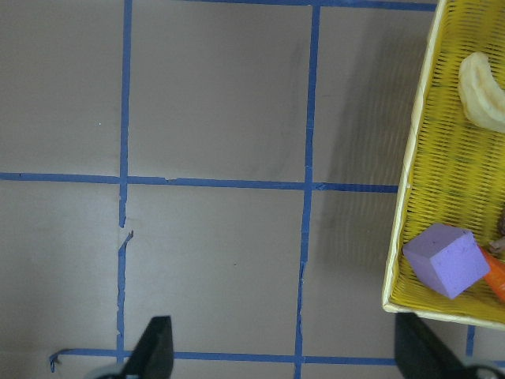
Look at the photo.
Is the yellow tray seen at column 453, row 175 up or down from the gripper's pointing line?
up
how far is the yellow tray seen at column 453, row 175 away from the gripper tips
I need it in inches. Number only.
16.3
